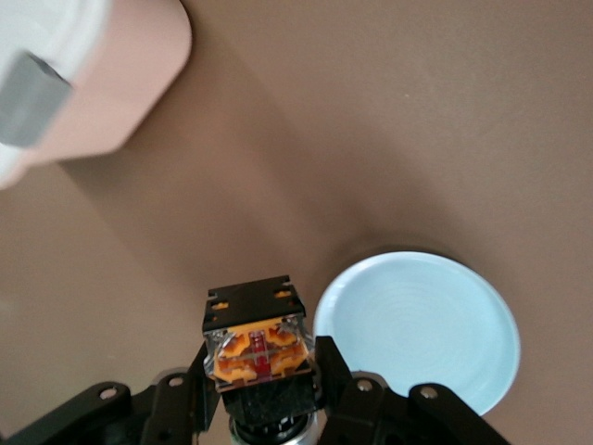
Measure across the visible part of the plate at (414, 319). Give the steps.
Physical size ≈ 18.3 cm
Opposite edges: (332, 281), (516, 371)
Size in pixels = √((516 - 332)² + (371 - 281)²) = 205 px
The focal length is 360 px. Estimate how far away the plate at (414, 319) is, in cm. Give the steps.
Distance from the camera = focal length · physical size / size in pixels = 360 · 18.3 / 205 = 32.1 cm
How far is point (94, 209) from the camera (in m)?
0.443
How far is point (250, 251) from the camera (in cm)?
39.0
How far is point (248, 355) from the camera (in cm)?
11.1
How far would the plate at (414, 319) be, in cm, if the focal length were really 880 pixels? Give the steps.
Distance from the camera = focal length · physical size / size in pixels = 880 · 18.3 / 205 = 78.6 cm
